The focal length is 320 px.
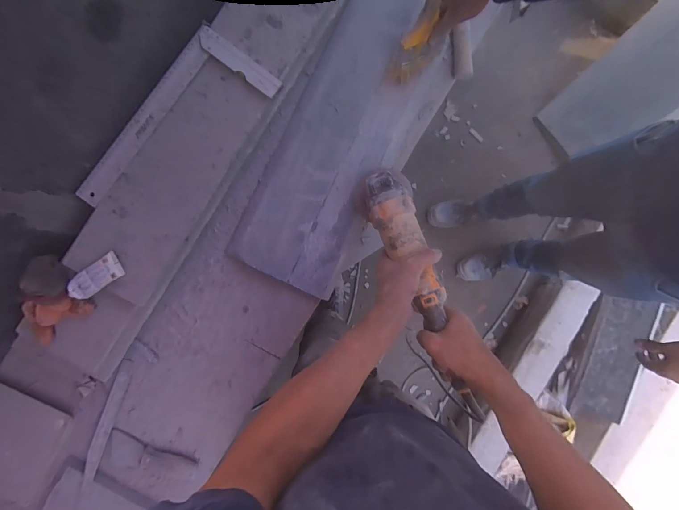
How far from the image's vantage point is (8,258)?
484 millimetres

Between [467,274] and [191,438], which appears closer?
[191,438]

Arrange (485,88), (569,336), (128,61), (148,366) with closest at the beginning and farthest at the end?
1. (128,61)
2. (148,366)
3. (569,336)
4. (485,88)

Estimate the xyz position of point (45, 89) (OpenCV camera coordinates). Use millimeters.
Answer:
(-371, -209, 404)

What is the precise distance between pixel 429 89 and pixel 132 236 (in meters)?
0.602

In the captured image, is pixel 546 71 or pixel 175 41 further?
pixel 546 71

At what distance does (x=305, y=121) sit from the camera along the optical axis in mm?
617

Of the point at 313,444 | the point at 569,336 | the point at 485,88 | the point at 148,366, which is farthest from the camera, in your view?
the point at 485,88

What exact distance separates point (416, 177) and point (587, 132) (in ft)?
2.264

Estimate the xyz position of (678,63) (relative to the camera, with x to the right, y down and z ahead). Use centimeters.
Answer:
(115.2, -64.9, 108.7)

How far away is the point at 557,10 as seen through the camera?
56.88 inches

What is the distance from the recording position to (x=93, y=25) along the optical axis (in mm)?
420

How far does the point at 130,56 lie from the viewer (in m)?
0.488

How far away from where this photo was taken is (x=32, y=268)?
19.98 inches

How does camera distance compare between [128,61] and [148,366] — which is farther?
[148,366]

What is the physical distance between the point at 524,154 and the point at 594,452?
1.227 meters

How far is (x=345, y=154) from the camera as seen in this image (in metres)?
0.609

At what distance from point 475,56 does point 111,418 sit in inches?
69.20

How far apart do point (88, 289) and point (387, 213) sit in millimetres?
504

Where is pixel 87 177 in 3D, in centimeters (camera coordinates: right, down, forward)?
(-41.8, -12.8, 53.2)

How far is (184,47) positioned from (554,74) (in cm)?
170.2

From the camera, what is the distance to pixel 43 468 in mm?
600

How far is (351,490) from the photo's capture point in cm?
26.3
